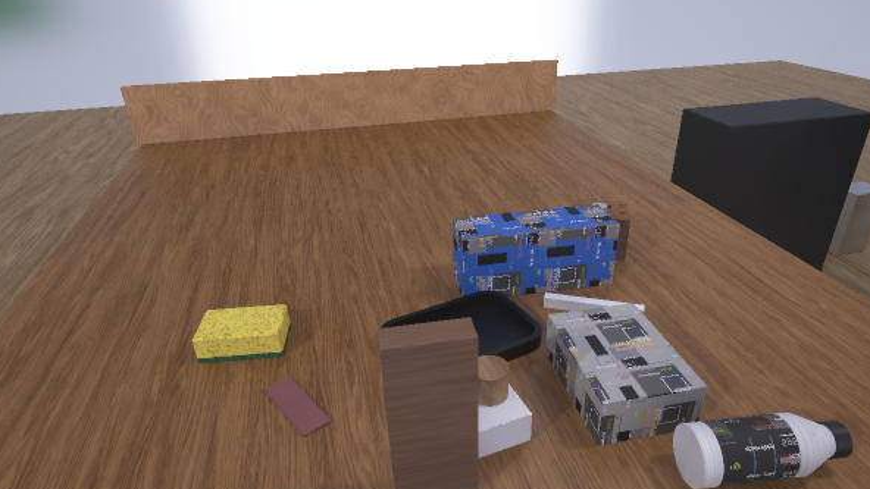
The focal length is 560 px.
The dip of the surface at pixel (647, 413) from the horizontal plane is 90 deg.
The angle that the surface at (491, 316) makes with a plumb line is 90 deg.
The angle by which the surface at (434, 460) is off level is 90 deg.
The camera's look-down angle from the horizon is 27 deg.
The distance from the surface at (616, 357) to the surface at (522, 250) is 204 mm.
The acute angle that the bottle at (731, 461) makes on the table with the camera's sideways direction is 5 deg.
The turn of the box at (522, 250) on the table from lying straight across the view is 9 deg.
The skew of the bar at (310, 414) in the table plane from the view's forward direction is 38 deg.
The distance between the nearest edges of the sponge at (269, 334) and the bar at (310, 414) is 39 mm.
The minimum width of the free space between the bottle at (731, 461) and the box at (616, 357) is 21 mm.
